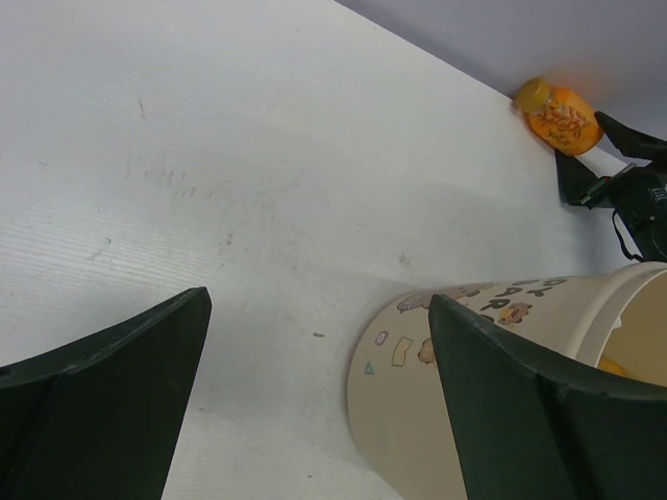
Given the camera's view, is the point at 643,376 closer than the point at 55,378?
No

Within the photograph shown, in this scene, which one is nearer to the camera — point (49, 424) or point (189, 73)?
point (49, 424)

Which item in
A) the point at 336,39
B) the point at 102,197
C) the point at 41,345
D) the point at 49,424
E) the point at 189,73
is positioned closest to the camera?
the point at 49,424

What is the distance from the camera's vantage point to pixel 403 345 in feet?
1.094

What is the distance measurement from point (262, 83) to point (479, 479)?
1.253ft

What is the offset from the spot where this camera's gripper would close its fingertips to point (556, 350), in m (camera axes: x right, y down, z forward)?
(0.124, 0.034, 0.066)

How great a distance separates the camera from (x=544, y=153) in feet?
1.904

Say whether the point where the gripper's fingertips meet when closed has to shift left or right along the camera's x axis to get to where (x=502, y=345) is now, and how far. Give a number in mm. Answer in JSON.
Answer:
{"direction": "right", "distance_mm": 44}

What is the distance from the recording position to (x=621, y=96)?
537 millimetres

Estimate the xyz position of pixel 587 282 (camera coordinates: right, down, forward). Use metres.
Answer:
(0.157, 0.017, 0.249)

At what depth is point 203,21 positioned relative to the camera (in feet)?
1.221

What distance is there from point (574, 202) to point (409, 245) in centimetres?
29.5

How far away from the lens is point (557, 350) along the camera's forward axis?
0.215 metres

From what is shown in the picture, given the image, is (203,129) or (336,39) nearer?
(203,129)

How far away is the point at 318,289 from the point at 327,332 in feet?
0.145

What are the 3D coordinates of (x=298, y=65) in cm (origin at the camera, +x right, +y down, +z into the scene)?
(-3.3, -19.2, 41.3)

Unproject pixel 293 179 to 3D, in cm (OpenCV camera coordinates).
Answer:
(-3.7, -7.3, 40.1)

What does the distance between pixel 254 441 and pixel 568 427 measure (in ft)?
1.144

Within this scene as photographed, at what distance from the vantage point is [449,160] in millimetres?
496

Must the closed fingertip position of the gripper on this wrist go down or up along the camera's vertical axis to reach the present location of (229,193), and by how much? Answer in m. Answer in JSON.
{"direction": "up", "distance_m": 0.073}

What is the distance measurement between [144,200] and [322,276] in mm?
175

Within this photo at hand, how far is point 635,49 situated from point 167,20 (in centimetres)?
49.8

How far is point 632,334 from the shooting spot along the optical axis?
33.6 cm

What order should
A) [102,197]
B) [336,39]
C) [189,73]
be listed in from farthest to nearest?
1. [336,39]
2. [189,73]
3. [102,197]

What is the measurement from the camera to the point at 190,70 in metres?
0.363

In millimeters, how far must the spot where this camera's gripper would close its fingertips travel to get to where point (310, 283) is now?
252

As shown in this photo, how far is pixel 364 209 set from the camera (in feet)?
1.430
